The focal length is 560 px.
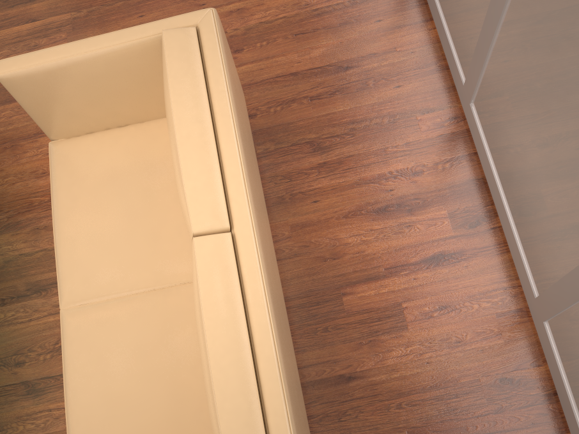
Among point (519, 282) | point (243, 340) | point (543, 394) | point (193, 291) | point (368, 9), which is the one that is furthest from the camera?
point (368, 9)

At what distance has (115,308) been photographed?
213 cm

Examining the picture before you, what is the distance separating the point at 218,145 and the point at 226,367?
2.45ft

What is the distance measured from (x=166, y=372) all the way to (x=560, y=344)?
4.85 feet

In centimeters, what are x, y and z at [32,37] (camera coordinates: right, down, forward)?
(-143, -99, 321)

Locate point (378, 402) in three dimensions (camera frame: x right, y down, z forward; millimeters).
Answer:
(368, 769, 2290)

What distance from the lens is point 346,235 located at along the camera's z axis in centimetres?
258

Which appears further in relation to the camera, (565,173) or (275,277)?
(275,277)

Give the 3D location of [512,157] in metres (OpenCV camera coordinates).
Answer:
(0.87, -0.23, 2.26)

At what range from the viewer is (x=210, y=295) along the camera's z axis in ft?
5.48

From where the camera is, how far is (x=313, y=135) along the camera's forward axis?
279cm

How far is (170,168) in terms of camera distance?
2.34 m

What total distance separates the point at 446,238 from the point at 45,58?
1.78 m

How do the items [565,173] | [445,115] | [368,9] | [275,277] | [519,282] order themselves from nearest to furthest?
[565,173] < [275,277] < [519,282] < [445,115] < [368,9]

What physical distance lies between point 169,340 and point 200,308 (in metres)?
0.47

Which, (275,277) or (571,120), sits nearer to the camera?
(571,120)

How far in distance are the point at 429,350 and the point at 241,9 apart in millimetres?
2020

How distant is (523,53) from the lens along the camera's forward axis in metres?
2.00

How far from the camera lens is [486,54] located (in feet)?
7.61

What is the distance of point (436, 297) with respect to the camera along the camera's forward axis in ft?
7.98

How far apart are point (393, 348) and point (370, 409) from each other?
0.27m

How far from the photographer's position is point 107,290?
7.11ft

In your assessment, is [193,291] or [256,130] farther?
[256,130]
